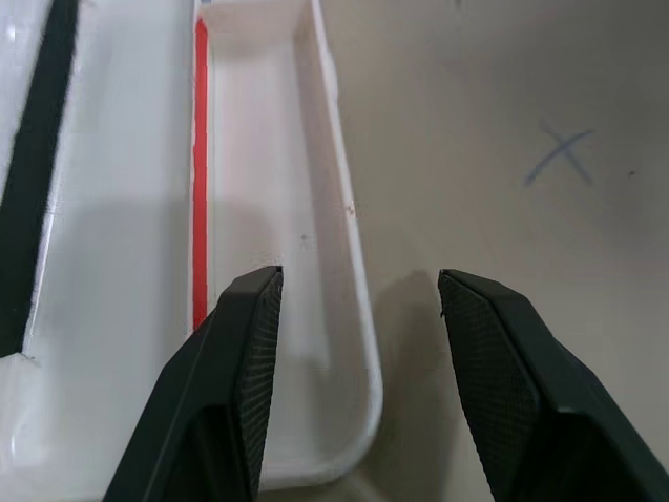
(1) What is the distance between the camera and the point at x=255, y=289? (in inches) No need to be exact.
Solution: About 3 inches.
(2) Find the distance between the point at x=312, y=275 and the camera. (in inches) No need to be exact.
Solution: About 5 inches.
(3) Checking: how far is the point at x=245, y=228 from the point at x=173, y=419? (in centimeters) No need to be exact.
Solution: About 7 centimeters.
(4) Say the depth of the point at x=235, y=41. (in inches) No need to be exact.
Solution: About 5 inches.
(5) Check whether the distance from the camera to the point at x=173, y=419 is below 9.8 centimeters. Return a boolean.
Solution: True
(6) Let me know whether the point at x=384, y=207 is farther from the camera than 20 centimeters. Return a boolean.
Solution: False
